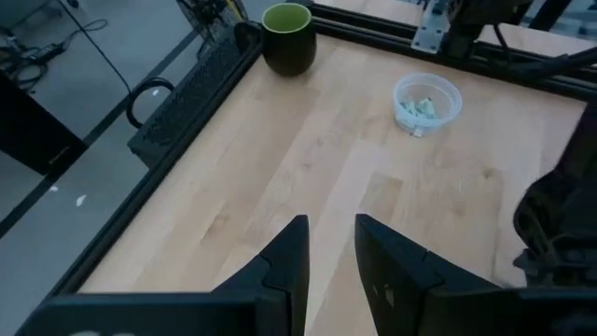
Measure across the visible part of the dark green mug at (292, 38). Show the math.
Physical size ≈ 9.2 cm
Opposite edges: (263, 40), (316, 38)
Size in pixels = √((316 - 263)² + (40 - 38)²) = 53 px
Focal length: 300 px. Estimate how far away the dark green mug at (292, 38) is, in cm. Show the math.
Distance from the camera = focal length · physical size / size in pixels = 300 · 9.2 / 53 = 52.1 cm
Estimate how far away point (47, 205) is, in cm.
141.5
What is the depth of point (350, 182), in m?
0.46
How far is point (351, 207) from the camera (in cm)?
44.0
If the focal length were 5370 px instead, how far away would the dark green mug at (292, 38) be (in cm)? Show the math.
Distance from the camera = focal length · physical size / size in pixels = 5370 · 9.2 / 53 = 932.2 cm
